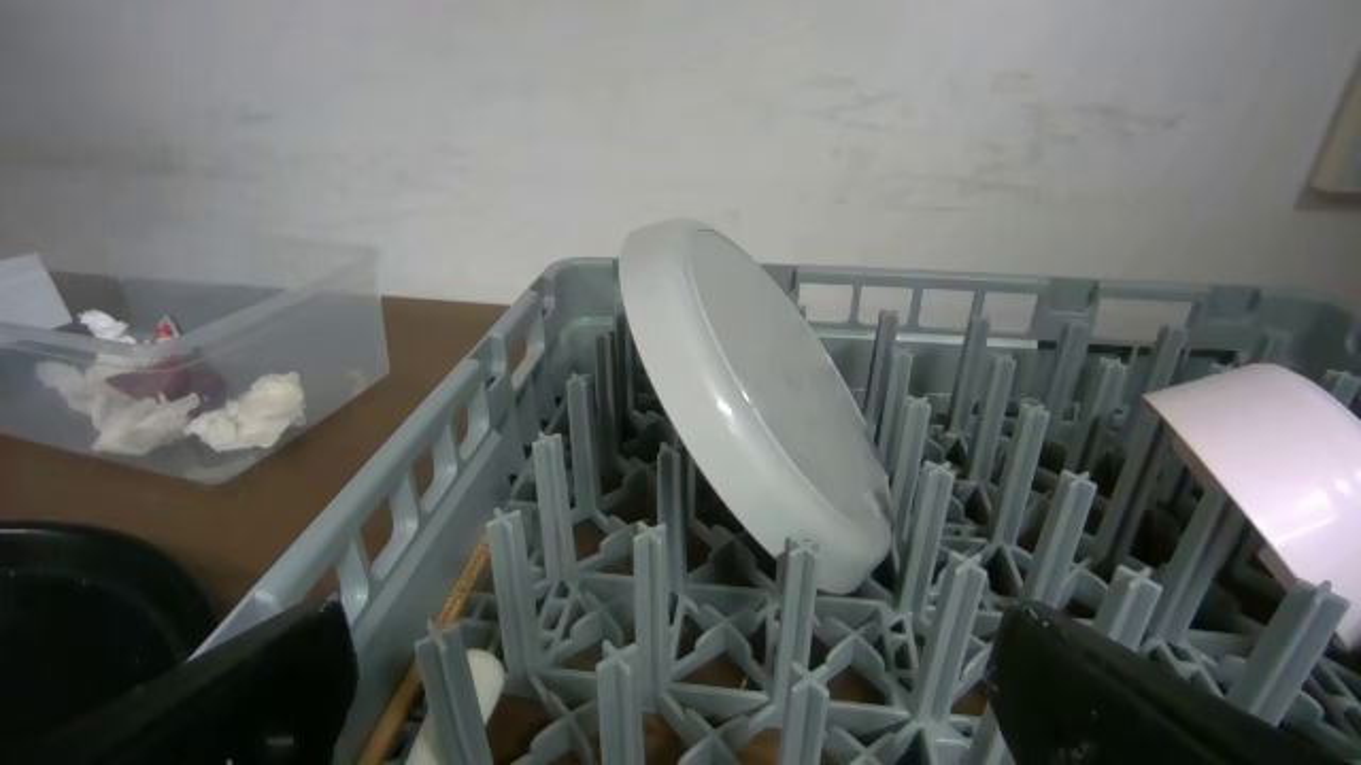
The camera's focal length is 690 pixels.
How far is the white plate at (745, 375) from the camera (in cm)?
27.1
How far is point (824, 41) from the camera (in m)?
0.511
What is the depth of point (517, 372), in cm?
39.8
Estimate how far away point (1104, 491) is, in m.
0.383
